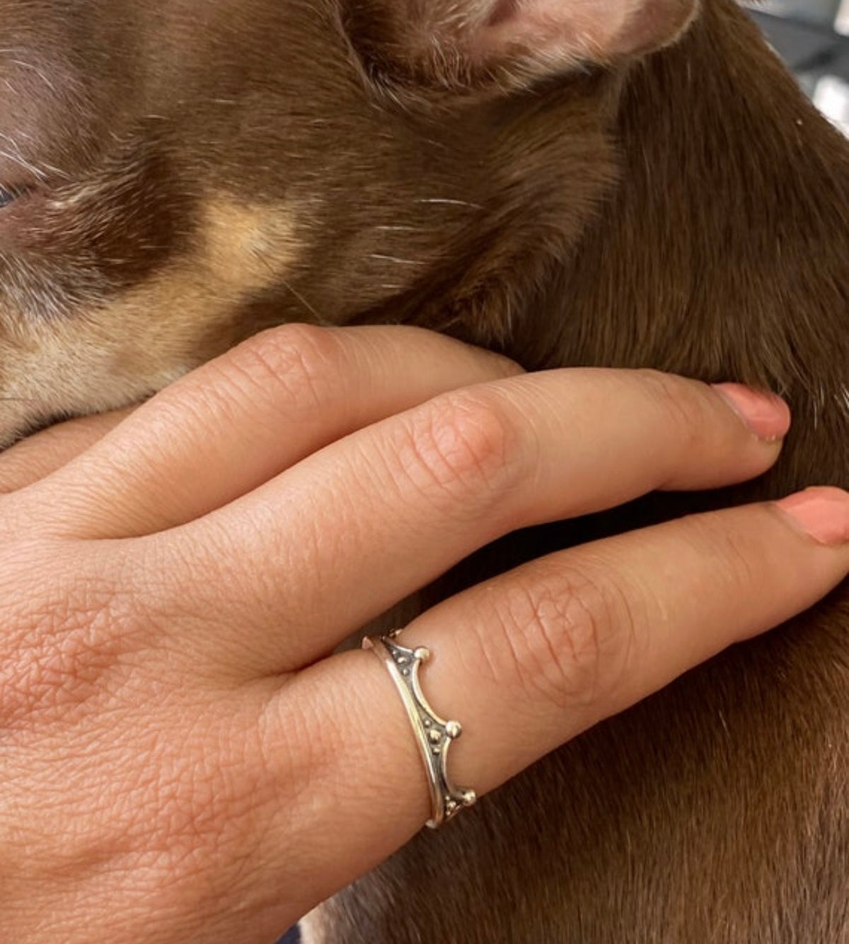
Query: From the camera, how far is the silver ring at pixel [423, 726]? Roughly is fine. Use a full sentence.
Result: The silver ring at pixel [423, 726] sits 18 cm from the camera.
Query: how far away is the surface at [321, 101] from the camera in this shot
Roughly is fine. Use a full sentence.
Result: The z-distance from the camera to the surface at [321, 101] is 20 cm.
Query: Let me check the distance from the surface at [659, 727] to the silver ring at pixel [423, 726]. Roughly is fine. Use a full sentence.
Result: The real-world distance between the surface at [659, 727] and the silver ring at pixel [423, 726] is approximately 4 cm.
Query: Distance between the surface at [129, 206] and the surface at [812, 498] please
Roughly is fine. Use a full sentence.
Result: The estimated distance from the surface at [812, 498] to the surface at [129, 206] is 8 cm.
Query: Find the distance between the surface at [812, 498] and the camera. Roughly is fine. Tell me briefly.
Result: The depth of the surface at [812, 498] is 20 cm.
